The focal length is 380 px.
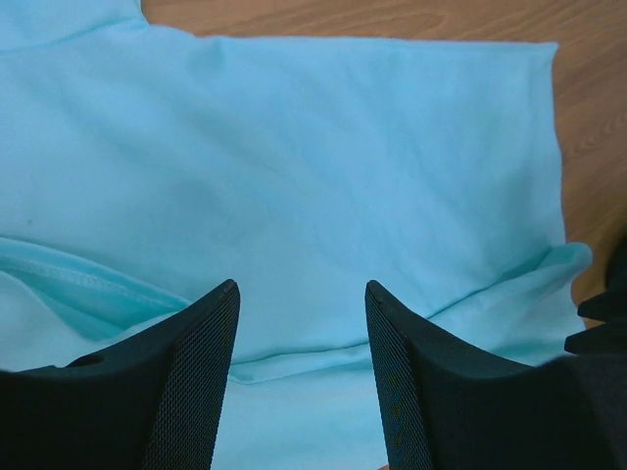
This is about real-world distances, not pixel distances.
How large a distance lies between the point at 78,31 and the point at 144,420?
0.21 metres

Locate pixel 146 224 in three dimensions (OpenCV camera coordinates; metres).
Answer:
(-0.095, -0.008, 0.213)

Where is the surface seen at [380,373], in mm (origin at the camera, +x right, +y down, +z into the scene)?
(19, 39, 112)

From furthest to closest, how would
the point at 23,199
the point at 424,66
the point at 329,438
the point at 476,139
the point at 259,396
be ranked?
the point at 476,139 > the point at 424,66 > the point at 329,438 > the point at 259,396 > the point at 23,199

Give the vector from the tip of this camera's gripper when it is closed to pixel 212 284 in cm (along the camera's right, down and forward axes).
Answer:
(-5.6, 0.8, 8.2)

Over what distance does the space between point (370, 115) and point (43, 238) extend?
21.6 cm

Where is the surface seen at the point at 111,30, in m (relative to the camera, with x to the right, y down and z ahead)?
(-0.108, -0.110, 0.200)

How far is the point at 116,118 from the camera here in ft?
0.67

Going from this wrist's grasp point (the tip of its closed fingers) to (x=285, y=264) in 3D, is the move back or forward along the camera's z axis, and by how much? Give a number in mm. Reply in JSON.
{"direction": "forward", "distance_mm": 104}

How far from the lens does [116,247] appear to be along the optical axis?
20.7 cm

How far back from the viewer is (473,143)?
0.33 meters

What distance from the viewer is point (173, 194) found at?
21.9 centimetres

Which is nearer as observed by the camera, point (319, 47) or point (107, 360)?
point (107, 360)

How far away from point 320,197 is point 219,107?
3.37 inches

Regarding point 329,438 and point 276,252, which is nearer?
point 276,252

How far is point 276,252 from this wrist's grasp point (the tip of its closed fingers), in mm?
103

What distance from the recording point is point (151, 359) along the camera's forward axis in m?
0.07

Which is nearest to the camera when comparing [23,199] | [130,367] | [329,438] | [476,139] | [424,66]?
[130,367]

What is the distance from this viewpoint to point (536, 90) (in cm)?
36.1

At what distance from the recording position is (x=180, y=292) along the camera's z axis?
8.81 inches

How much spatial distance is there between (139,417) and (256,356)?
0.19 metres

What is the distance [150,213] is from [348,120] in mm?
145

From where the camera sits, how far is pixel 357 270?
27.8 centimetres

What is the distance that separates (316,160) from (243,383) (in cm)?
15.3

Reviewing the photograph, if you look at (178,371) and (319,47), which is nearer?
(178,371)

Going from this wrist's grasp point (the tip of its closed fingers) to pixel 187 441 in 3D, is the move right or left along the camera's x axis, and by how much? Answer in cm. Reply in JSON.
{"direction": "left", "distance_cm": 2.4}

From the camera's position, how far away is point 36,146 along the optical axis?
0.19 meters
